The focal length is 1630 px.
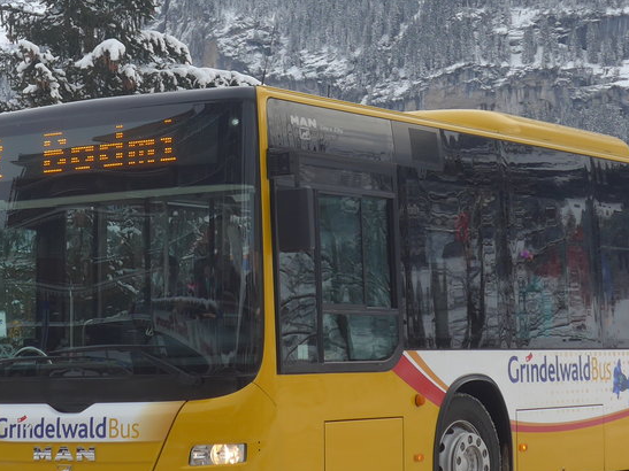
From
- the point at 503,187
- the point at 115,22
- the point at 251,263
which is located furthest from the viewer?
the point at 115,22

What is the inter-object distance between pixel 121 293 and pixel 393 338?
6.07 feet

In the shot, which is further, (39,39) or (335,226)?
(39,39)

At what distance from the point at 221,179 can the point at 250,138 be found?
304 millimetres

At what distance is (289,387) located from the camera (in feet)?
31.7

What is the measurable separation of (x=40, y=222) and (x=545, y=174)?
4.10 metres

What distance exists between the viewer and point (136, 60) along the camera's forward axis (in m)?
21.4

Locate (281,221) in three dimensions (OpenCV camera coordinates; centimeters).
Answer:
(-20, -8, 954)

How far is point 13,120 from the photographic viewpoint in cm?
1061

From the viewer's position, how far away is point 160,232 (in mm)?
9800

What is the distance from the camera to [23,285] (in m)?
10.1

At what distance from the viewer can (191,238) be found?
973 cm

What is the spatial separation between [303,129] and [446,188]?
1.52 m

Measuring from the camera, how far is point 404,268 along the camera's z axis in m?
10.7

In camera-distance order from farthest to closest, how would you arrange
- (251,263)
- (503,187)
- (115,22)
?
(115,22), (503,187), (251,263)

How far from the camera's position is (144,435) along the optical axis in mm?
9659

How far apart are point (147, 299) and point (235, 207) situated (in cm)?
75

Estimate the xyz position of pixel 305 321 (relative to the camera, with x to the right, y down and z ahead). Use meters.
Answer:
(-0.06, 0.51, 9.86)

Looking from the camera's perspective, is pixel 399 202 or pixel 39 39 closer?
pixel 399 202

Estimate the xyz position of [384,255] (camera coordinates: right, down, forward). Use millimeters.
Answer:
(447, 127, 10486)

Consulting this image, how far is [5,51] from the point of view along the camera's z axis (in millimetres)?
20368

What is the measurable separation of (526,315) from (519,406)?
0.66 m
